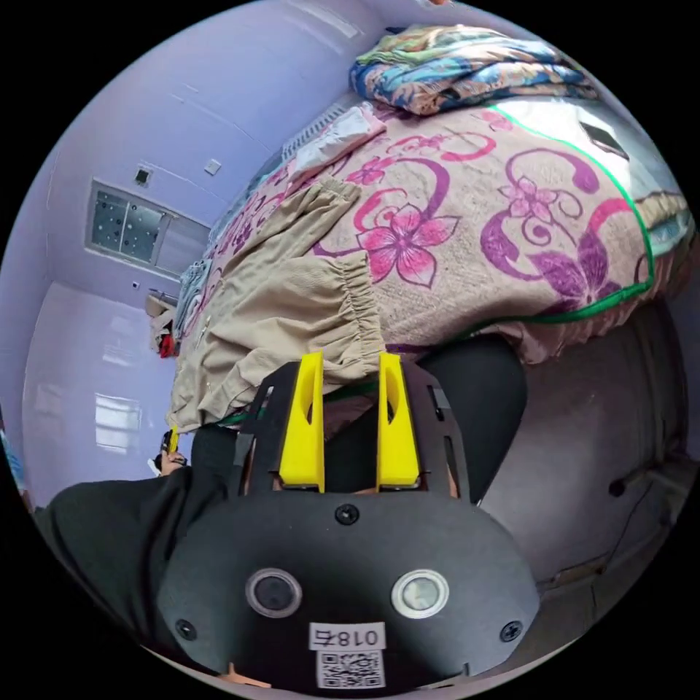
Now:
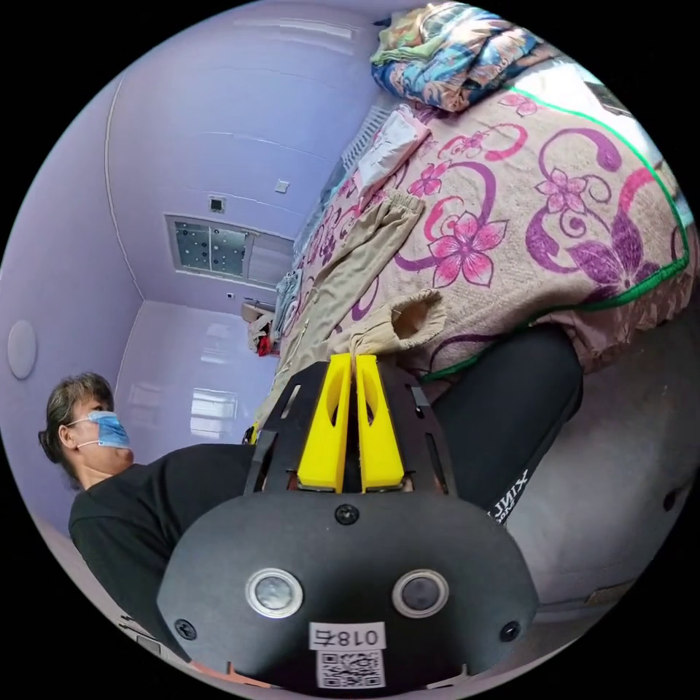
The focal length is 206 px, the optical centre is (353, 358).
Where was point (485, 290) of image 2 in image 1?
[425, 291]
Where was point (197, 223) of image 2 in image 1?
[118, 195]
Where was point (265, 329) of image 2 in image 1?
[168, 327]
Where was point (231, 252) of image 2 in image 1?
[143, 234]
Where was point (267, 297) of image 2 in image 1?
[171, 289]
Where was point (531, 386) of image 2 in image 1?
[478, 407]
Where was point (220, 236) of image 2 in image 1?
[137, 214]
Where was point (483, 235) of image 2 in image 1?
[427, 229]
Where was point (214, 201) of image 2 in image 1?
[141, 172]
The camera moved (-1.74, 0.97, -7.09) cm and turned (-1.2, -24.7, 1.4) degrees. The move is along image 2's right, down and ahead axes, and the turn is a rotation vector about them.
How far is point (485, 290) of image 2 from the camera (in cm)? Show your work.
In image 1: (425, 291)
Lens distortion: too large to triangulate
Depth by eye: about 22.0 cm
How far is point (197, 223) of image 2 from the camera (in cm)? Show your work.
In image 1: (118, 195)
Lens distortion: too large to triangulate
Depth by eye: about 140.7 cm
